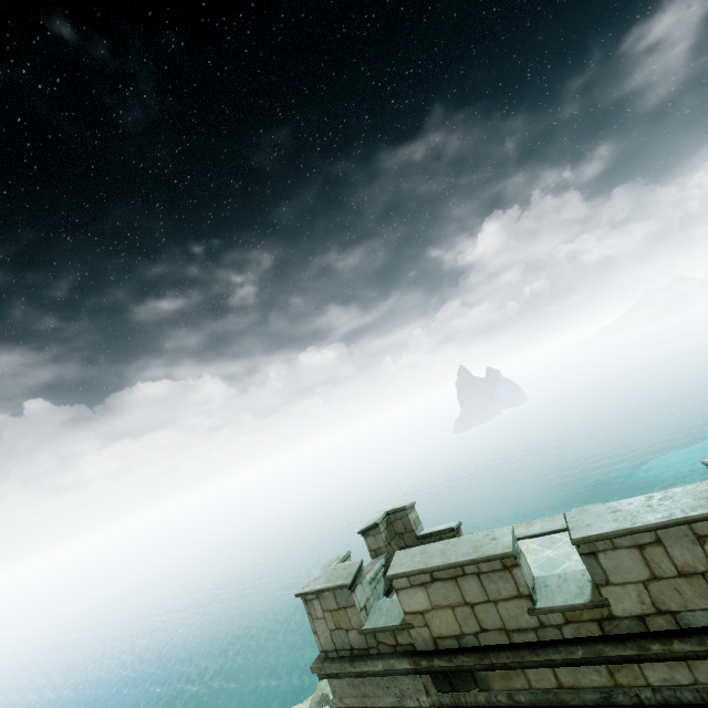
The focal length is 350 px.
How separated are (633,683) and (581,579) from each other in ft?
3.81

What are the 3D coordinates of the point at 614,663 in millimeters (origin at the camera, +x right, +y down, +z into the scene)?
(3349, 3975, 4551)

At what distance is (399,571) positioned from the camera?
19.7 feet

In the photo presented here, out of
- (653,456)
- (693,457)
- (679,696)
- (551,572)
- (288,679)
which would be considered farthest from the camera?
(653,456)

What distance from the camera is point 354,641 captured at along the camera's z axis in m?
6.44

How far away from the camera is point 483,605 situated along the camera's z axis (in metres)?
5.37

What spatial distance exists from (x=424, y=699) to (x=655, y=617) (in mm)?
3780

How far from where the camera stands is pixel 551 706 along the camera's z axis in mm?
5113

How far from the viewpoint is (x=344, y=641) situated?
21.4ft

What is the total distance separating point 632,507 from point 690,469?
78.0 metres

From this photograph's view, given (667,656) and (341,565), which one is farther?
(341,565)

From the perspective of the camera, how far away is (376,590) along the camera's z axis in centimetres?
801

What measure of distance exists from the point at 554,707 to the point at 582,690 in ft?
2.05

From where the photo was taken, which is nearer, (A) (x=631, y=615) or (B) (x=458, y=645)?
(A) (x=631, y=615)

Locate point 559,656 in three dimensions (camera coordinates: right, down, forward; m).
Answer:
(2.78, 4.09, 4.79)

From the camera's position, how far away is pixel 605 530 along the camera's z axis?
4660mm

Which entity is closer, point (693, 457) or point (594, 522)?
point (594, 522)

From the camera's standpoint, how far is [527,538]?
26.5ft

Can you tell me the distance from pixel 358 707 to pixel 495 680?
2.79m

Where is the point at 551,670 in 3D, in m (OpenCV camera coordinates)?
(2.76, 4.43, 4.95)

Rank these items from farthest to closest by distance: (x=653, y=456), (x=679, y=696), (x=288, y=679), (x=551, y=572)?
(x=653, y=456) > (x=288, y=679) > (x=551, y=572) > (x=679, y=696)

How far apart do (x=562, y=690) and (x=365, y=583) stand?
3.33m

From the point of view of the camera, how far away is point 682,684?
14.1ft
